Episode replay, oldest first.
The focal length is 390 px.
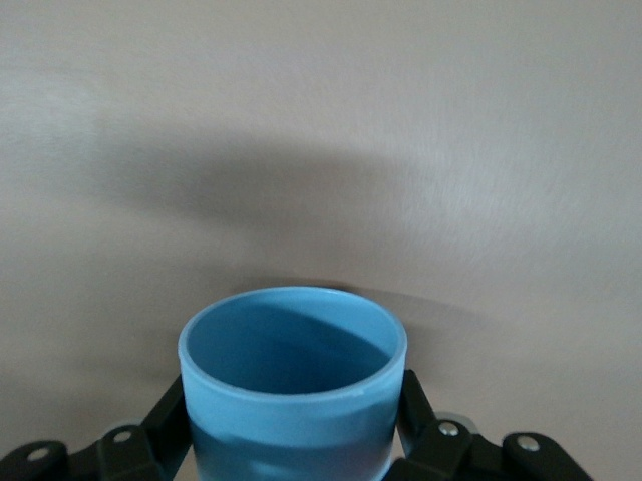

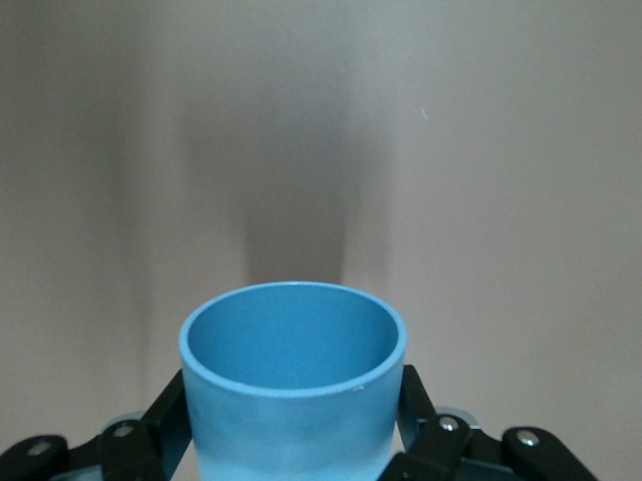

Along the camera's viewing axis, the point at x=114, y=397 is 27.6 centimeters out.
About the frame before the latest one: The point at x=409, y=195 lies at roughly 17.4 centimeters from the camera.
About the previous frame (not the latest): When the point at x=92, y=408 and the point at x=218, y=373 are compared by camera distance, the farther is the point at x=92, y=408.
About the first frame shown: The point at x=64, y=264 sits 19.0 centimeters from the camera.
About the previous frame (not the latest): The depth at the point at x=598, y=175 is 16.8 centimeters.
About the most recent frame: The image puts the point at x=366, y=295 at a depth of 16.9 centimeters.
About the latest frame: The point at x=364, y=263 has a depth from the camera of 28.0 centimeters.
